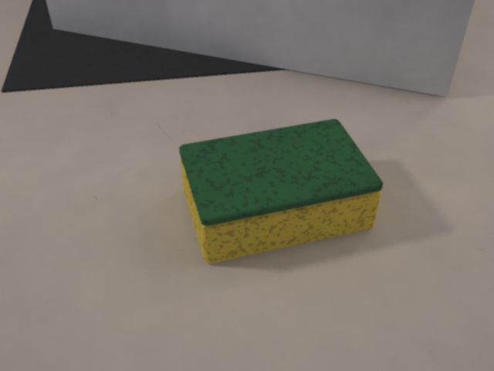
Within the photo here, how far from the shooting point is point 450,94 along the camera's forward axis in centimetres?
47.8

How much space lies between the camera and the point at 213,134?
43.5cm

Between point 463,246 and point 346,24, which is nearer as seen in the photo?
point 463,246

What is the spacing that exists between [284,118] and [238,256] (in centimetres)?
15.7

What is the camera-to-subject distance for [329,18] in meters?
0.46

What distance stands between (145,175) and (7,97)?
171 millimetres

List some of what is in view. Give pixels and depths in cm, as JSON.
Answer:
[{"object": "sponge", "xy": [277, 188], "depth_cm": 32.7}]

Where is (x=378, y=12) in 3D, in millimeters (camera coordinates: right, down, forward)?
(108, -141, 445)

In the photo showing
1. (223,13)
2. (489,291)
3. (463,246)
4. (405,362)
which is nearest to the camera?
(405,362)

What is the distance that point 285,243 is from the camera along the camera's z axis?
1.115ft

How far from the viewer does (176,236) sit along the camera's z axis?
35.2cm

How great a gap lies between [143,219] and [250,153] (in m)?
0.09

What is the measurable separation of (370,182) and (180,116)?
188 millimetres

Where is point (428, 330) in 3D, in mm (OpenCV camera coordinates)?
(100, 80, 299)

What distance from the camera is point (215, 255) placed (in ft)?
1.08

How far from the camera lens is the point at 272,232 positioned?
1.082ft

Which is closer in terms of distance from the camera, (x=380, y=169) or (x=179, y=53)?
(x=380, y=169)

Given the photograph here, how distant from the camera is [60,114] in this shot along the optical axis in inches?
17.97
